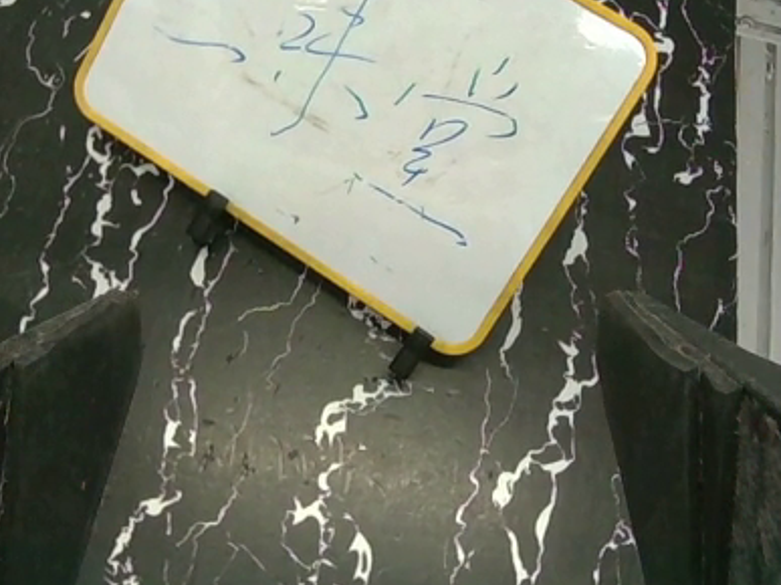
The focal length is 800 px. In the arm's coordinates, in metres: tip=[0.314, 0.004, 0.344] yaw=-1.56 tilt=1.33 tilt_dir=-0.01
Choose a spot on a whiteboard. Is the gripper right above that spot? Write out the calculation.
Whiteboard: pixel (400, 101)
Spot straight below the gripper: (339, 501)
Offset right in the image ≈ 0.028 m
Offset up in the image ≈ 0.205 m
Image right, in the arm's axes = (cos(yaw), sin(yaw)) = (cos(-1.56), sin(-1.56)) = (0.011, -1.000)
Image up, in the arm's axes = (-sin(yaw), cos(yaw)) = (1.000, 0.011)
Move = offset right · image right + offset up · image up = 0.028 · (0.011, -1.000) + 0.205 · (1.000, 0.011) = (0.205, -0.026) m
Goal = tip + move = (0.314, 0.004) + (0.205, -0.026) = (0.519, -0.022) m
Distance to move = √(0.205² + (-0.026)²) = 0.207 m
Lined up (within 0.02 m)? 0.207 ≥ 0.02, so no
